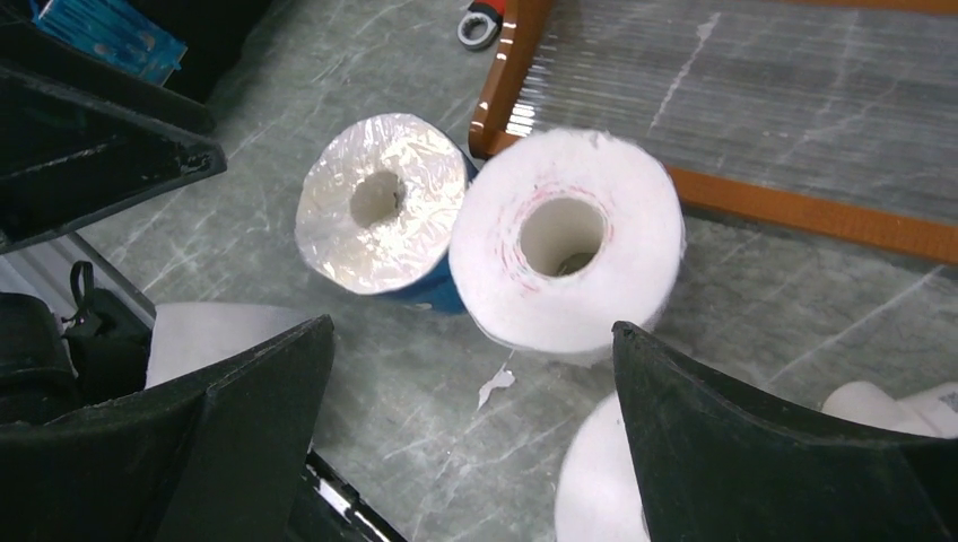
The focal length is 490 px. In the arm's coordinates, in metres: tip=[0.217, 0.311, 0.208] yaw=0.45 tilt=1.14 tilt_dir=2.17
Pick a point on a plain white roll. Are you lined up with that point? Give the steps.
Plain white roll: at (569, 198)
Where the gripper would land if it went straight down: (532, 350)
Gap right in the image ≈ 0.020 m
Gap up in the image ≈ 0.071 m
Image right, in the arm's axes = (cos(yaw), sin(yaw)) = (cos(0.45), sin(0.45)) = (0.900, 0.435)
Image up, in the arm's axes = (-sin(yaw), cos(yaw)) = (-0.435, 0.900)
Move = gap right × image right + gap up × image up = 0.020 × (0.900, 0.435) + 0.071 × (-0.435, 0.900) = (-0.013, 0.073) m
Goal = tip + move = (0.217, 0.311) + (-0.013, 0.073) = (0.204, 0.384) m
Length of the move = √((-0.013)² + 0.073²) = 0.074 m
Lined up (within 0.02 m)? 0.074 ≥ 0.02, so no
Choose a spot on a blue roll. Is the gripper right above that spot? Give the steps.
Blue roll: at (390, 175)
Where the gripper would land if it went straight down: (532, 350)
Gap right in the image ≈ -0.084 m
Gap up in the image ≈ 0.103 m
Image right, in the arm's axes = (cos(yaw), sin(yaw)) = (cos(0.45), sin(0.45)) = (0.900, 0.435)
Image up, in the arm's axes = (-sin(yaw), cos(yaw)) = (-0.435, 0.900)
Move = gap right × image right + gap up × image up = -0.084 × (0.900, 0.435) + 0.103 × (-0.435, 0.900) = (-0.120, 0.056) m
Goal = tip + move = (0.217, 0.311) + (-0.120, 0.056) = (0.097, 0.367) m
Length of the move = √((-0.120)² + 0.056²) = 0.132 m
Lined up (within 0.02 m)? 0.132 ≥ 0.02, so no
